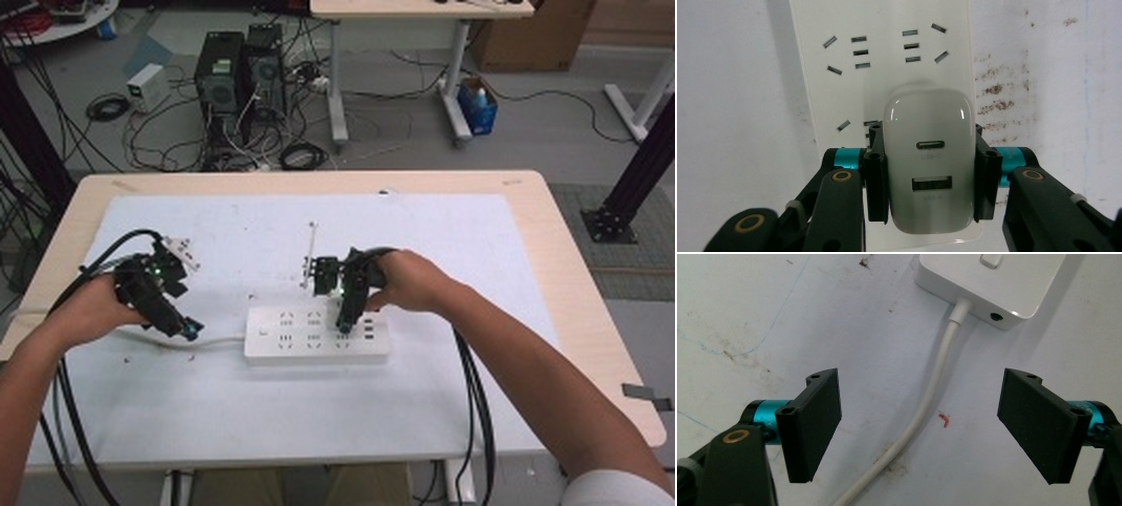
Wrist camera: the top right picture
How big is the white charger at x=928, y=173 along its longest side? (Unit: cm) Around 5.1 cm
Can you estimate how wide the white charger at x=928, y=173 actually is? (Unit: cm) Around 2.9 cm
